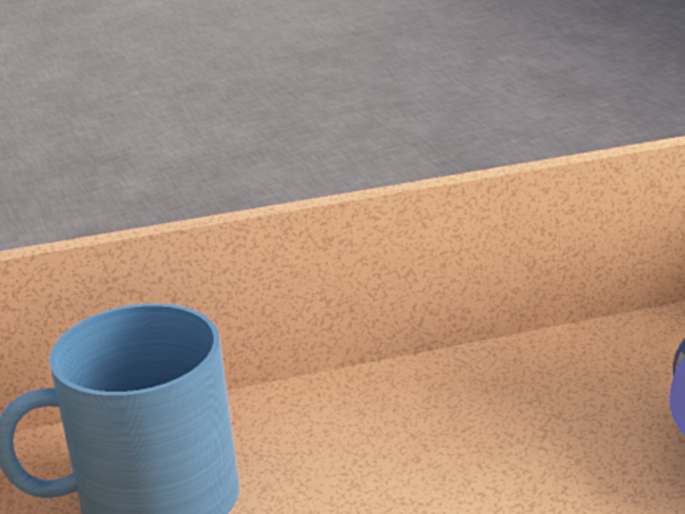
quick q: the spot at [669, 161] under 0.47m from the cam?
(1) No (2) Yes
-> 1
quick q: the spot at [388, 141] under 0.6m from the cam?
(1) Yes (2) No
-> 2
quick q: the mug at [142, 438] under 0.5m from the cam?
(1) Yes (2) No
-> 2
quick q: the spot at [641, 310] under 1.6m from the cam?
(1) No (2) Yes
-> 2
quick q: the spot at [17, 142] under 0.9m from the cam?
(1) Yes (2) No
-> 2
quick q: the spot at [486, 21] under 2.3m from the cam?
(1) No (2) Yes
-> 2
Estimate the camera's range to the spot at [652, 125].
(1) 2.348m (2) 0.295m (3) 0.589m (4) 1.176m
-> 4
